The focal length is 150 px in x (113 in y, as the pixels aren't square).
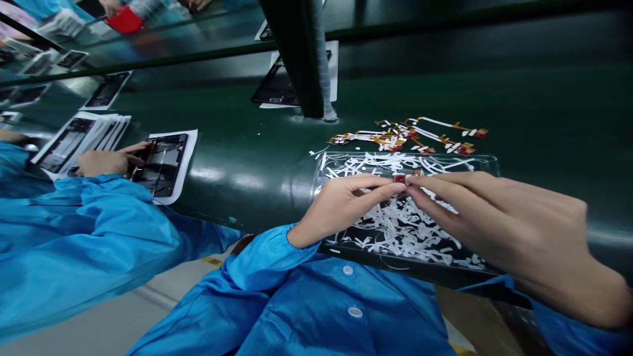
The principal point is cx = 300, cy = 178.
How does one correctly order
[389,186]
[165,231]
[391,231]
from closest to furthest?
1. [389,186]
2. [391,231]
3. [165,231]

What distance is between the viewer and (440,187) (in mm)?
129

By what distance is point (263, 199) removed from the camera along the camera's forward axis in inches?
12.92

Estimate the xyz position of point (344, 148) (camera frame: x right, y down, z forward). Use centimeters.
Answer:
(9.1, -8.2, 31.5)

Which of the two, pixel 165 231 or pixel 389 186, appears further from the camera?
pixel 165 231

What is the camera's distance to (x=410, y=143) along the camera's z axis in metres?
0.28

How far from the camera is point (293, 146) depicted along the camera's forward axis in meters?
0.35

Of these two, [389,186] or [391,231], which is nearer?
[389,186]

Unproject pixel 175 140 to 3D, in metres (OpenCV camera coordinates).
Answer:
(-0.368, -0.151, 0.454)

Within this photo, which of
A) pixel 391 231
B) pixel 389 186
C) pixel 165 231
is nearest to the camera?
pixel 389 186

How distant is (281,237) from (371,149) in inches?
10.40

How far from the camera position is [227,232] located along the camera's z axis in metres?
0.56

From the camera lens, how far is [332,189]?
0.18 meters

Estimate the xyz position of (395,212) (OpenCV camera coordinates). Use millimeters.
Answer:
(157, 73, 252)

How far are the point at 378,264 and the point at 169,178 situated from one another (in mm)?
546

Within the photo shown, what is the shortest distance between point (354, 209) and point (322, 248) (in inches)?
6.39

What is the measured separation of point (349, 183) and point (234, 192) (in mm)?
273

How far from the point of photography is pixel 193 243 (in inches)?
17.39

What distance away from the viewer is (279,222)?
0.31 meters

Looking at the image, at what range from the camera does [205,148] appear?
0.42 m

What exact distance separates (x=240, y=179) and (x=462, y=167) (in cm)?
42.0

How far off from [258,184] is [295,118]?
0.733ft
